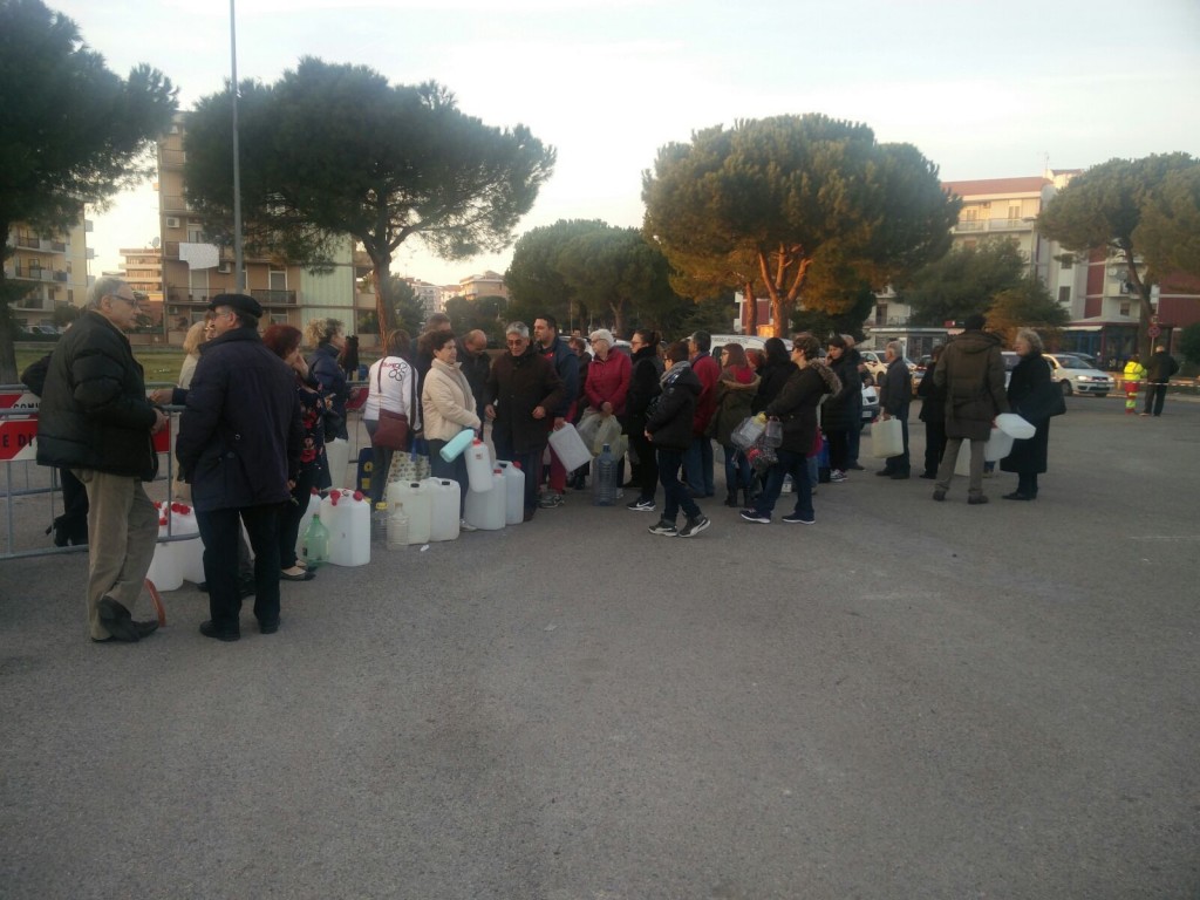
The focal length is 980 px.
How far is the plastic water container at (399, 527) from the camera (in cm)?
800.0
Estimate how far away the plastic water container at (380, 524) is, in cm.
883.6
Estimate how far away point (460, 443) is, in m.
8.297
